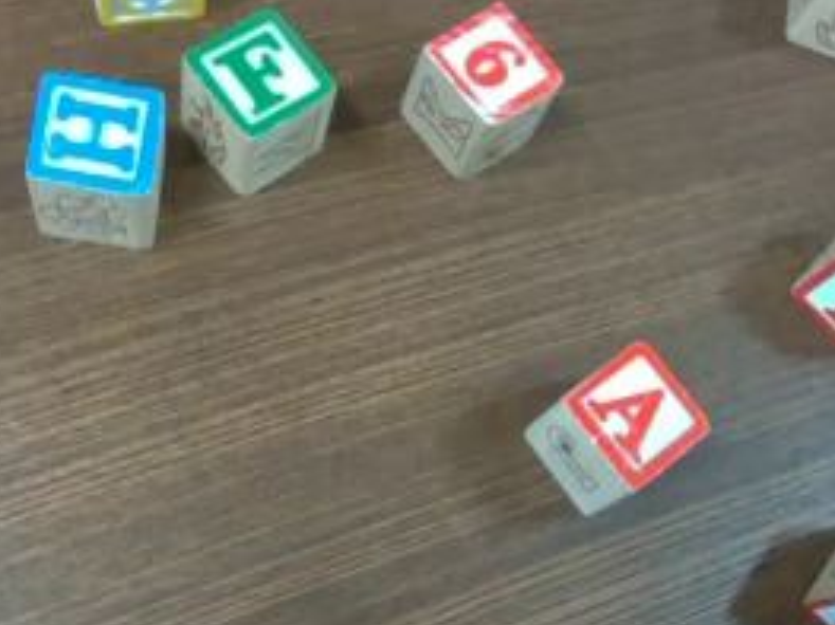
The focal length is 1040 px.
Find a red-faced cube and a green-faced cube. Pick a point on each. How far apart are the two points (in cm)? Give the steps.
Red-faced cube: at (484, 80), depth ≈ 27.2 cm
Green-faced cube: at (258, 80), depth ≈ 25.8 cm
Difference across the image ≈ 5.8 cm
Depth difference = 27.2 - 25.8 = 1.4 cm
Total distance = sqrt(difference across the image^2 + depth difference^2) = sqrt(5.8^2 + 1.4^2) = 6.0 cm
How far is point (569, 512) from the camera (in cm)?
27.8
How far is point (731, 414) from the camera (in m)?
0.30
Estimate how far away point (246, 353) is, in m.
0.27
